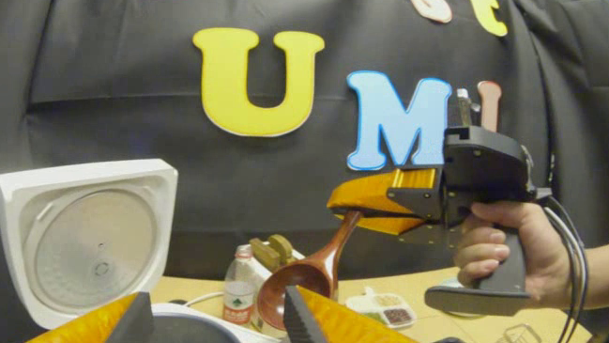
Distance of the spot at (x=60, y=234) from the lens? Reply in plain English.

From the viewpoint of this photo, the spot at (x=60, y=234) is 8.8 inches away.

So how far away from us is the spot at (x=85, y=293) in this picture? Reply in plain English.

From the viewpoint of this photo, the spot at (x=85, y=293) is 10.9 inches away.

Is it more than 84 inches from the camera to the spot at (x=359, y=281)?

No.

